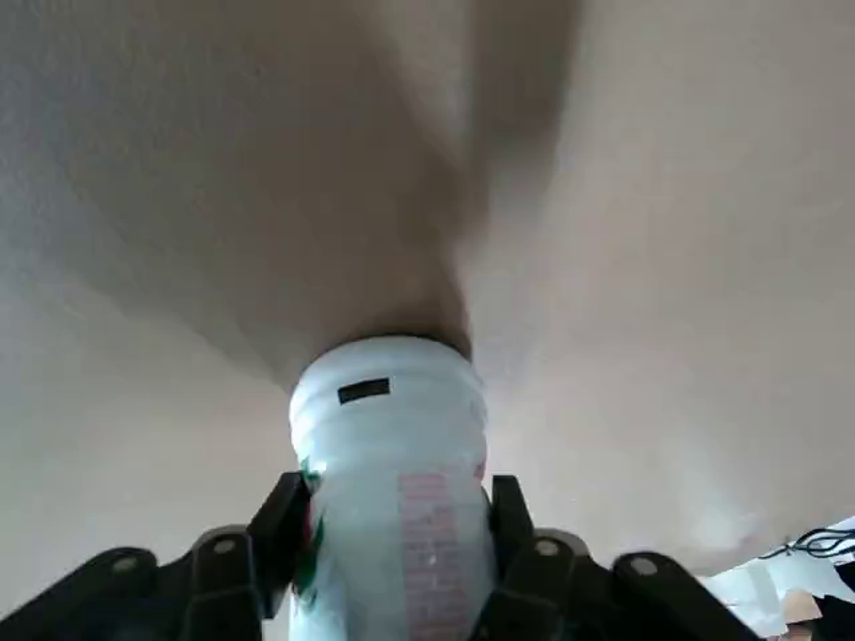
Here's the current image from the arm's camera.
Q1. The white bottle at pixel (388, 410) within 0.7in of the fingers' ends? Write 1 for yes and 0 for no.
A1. 0

